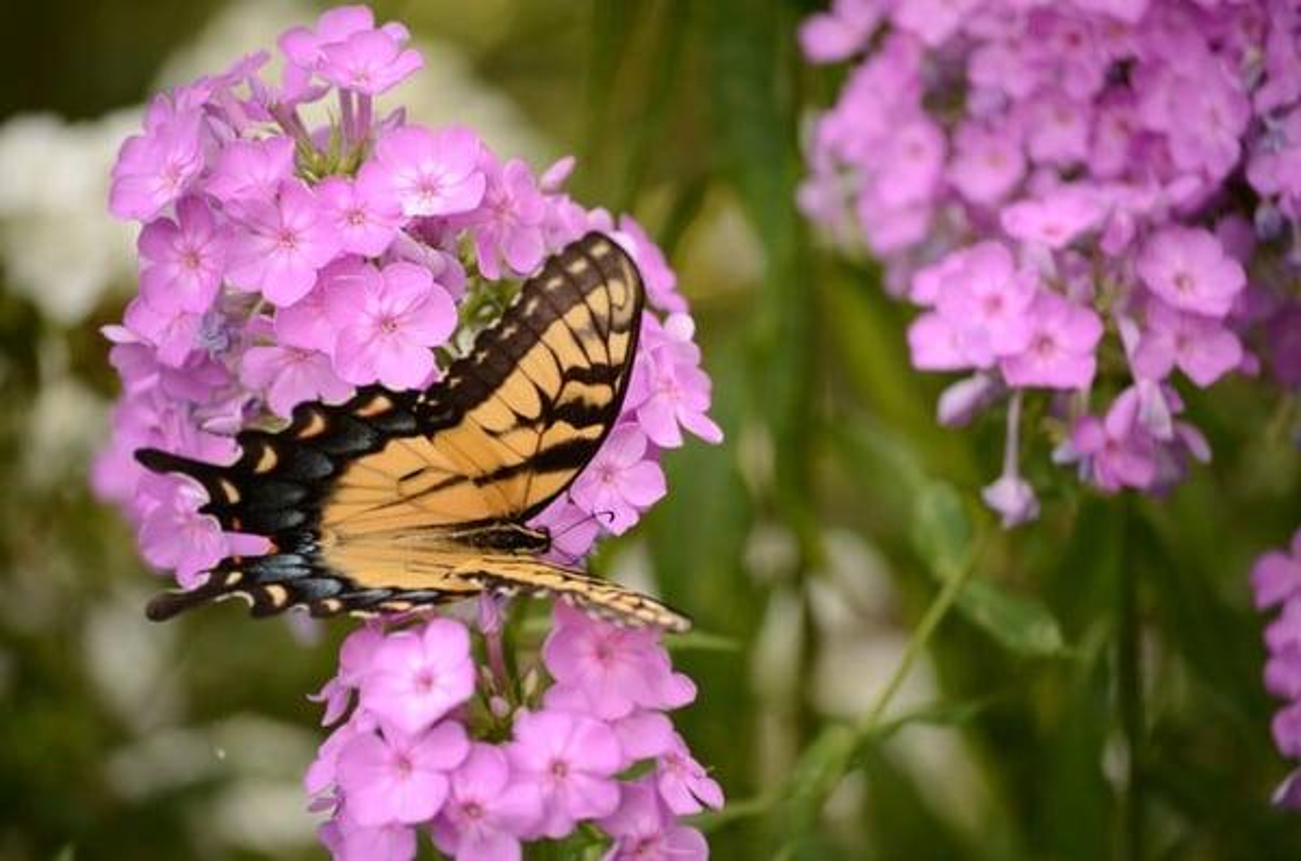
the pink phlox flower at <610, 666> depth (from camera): 45.6cm.
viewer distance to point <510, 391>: 48.1cm.
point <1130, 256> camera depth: 55.0cm.
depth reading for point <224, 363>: 50.5cm.
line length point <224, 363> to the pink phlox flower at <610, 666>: 9.8cm.
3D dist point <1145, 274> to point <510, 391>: 13.5cm.
